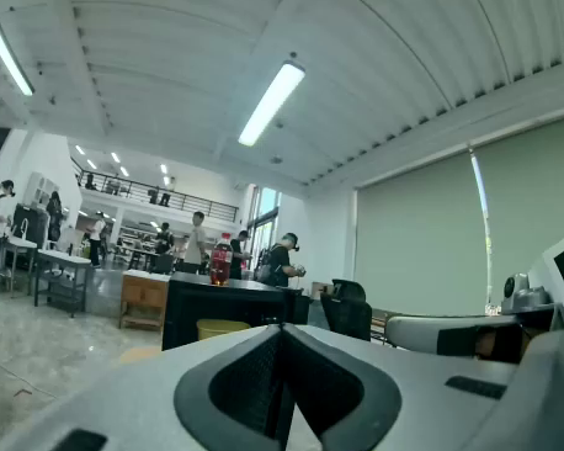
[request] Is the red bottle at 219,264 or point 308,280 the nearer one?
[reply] Between the red bottle at 219,264 and point 308,280, the lens is nearest to the red bottle at 219,264.
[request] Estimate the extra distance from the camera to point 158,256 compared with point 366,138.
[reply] The range offset of point 158,256 beyond point 366,138 is 2.7 ft.
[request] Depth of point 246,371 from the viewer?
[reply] Point 246,371 sits 0.2 ft from the camera.
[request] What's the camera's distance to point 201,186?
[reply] Point 201,186 is at a depth of 14.0 ft.
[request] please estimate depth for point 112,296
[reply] From the look of it, point 112,296 is 7.8 ft from the camera.
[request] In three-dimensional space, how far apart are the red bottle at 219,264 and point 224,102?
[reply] As the crow flies, the red bottle at 219,264 to point 224,102 is 6.8 ft.
